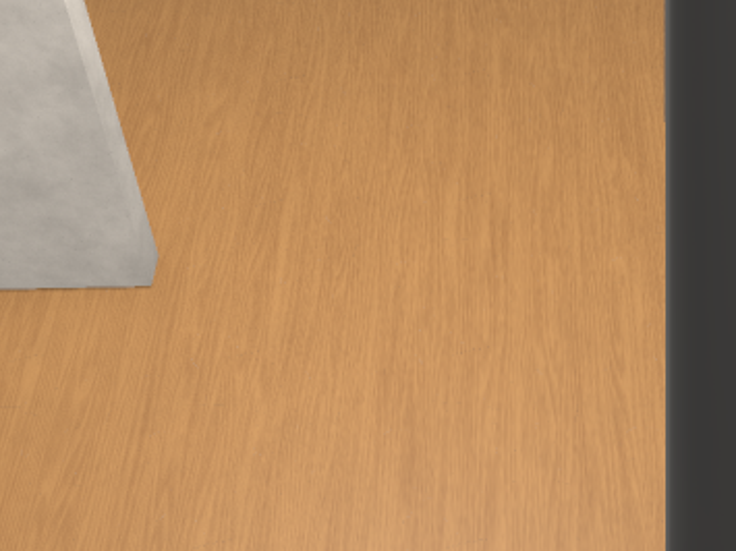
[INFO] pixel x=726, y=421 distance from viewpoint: 0.38 metres
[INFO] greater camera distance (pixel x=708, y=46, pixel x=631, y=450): pixel x=631, y=450
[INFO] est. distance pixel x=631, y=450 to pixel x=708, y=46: 1.33 metres
